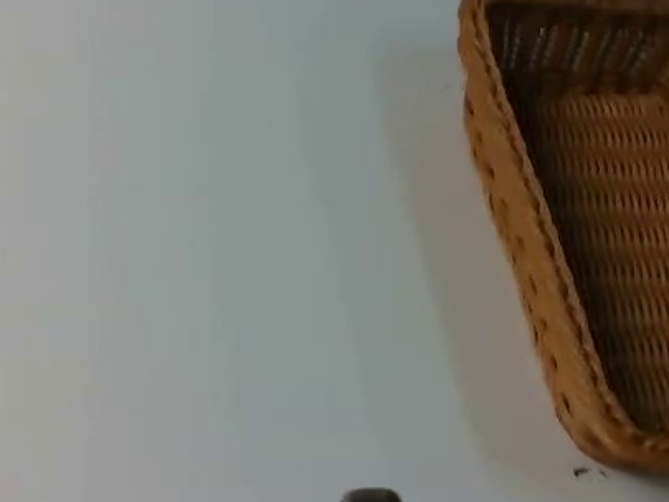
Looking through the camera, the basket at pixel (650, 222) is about 58.5 centimetres away.
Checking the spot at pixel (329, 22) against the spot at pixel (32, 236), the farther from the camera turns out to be the spot at pixel (329, 22).
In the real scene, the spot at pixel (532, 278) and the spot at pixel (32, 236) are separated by 24.2 centimetres, point to point.
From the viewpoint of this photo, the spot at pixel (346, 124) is 57.2 centimetres away.
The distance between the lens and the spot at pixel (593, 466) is 48.8 centimetres.
